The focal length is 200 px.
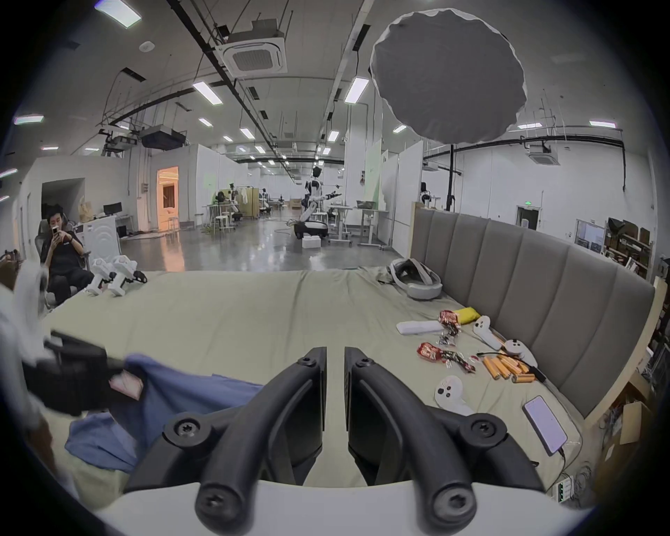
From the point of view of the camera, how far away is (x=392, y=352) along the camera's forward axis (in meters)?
0.46

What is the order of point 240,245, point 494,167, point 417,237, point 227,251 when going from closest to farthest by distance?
point 417,237 < point 227,251 < point 240,245 < point 494,167

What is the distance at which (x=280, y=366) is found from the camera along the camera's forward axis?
400 mm

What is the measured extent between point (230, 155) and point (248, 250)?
5.37 m

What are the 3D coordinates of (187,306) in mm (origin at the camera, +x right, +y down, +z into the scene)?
(-524, 137, 575)

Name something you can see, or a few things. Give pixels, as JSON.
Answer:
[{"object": "phone", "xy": [543, 425]}, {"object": "grey padded headboard", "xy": [526, 275]}]

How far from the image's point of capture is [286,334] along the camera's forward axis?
511 millimetres

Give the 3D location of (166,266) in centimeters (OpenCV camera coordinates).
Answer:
(-265.5, -2.8, 239.2)

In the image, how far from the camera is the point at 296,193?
6.80 m

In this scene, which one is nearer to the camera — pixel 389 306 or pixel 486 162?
pixel 389 306

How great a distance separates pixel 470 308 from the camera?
58.9cm

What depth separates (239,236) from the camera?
14.391ft

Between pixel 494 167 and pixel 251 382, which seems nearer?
pixel 251 382

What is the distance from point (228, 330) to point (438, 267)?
2.790 ft

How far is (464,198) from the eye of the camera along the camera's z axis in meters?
7.25

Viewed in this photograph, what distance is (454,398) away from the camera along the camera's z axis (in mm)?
282

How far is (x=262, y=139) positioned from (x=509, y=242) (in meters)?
8.32

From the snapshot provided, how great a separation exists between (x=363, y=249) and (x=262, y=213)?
4551 mm
